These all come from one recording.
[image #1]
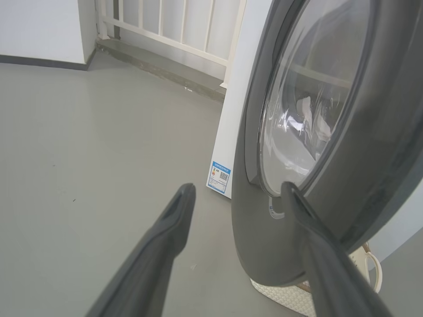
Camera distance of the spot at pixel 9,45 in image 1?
Approx. 112.0 cm.

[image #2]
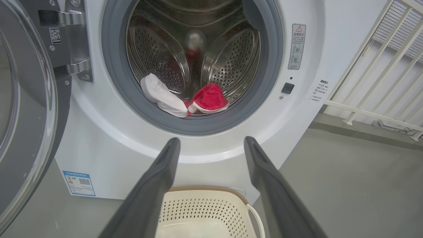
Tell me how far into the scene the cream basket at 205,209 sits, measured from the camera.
Approx. 49.1 cm.

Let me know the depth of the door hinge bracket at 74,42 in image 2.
Approx. 22.7 cm.

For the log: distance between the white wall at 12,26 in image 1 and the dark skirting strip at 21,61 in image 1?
Approx. 15.4 cm.

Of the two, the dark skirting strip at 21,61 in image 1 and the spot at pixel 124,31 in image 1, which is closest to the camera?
The dark skirting strip at 21,61 in image 1.

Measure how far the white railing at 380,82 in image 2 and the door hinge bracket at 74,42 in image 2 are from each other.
Approx. 187.3 cm.

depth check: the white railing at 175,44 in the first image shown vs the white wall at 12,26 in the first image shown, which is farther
The white railing.

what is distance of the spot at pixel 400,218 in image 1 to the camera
Approx. 43.6 cm.

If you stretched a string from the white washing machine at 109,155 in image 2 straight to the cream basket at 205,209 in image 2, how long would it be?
Approx. 31.0 cm.

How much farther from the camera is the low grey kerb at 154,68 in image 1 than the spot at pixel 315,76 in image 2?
107.0 cm.

